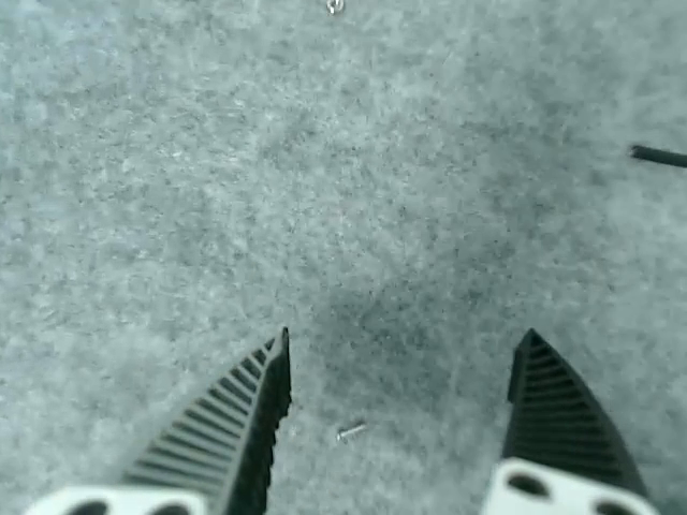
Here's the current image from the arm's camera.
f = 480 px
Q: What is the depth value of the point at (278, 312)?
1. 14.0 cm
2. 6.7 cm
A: 1
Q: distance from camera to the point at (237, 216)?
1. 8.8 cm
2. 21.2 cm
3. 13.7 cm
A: 3
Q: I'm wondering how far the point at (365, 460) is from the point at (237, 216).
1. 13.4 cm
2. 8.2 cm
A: 2
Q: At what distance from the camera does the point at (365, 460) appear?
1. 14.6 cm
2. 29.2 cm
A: 1
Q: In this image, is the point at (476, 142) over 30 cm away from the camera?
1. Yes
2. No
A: 2
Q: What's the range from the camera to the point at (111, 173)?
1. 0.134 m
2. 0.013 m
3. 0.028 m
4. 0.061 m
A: 1
